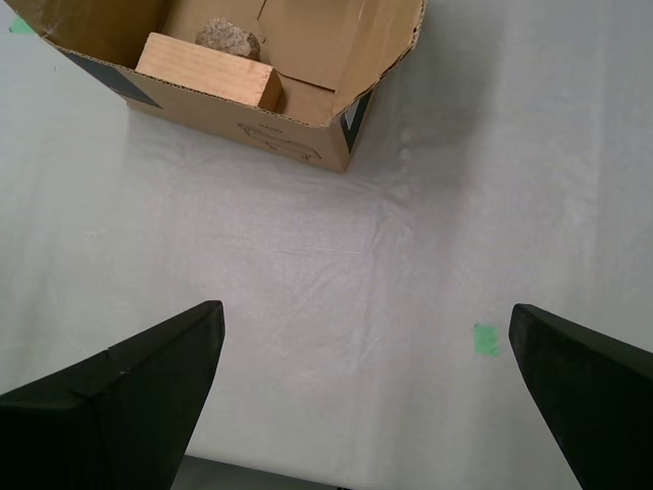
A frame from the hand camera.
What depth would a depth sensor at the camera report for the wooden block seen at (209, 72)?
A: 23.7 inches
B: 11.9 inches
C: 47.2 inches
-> B: 11.9 inches
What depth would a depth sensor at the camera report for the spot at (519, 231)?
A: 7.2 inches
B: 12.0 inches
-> B: 12.0 inches
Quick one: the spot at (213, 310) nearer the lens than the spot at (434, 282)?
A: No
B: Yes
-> B: Yes
